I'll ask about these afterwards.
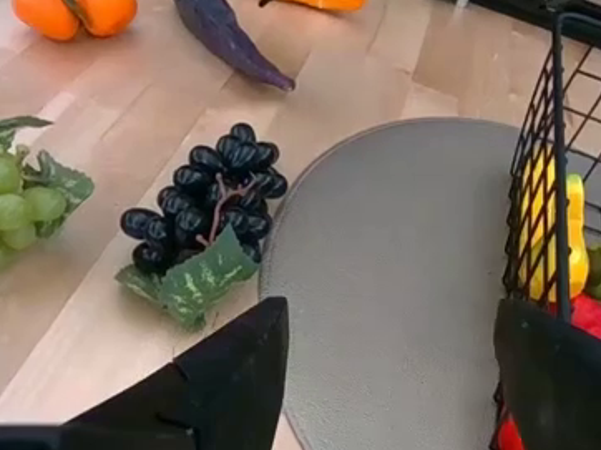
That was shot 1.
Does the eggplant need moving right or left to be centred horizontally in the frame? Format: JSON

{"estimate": "right"}

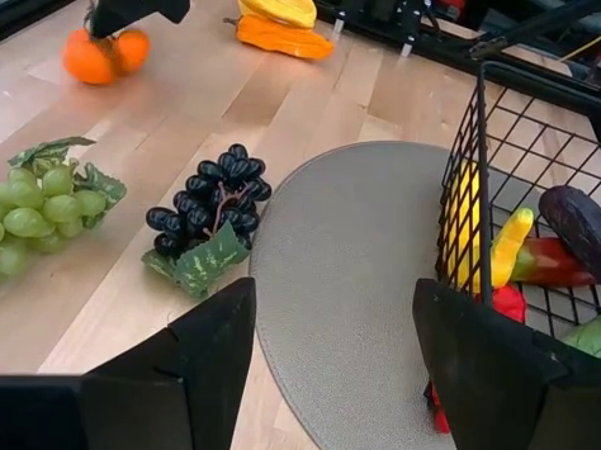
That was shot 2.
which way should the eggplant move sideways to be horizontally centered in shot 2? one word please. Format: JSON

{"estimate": "left"}

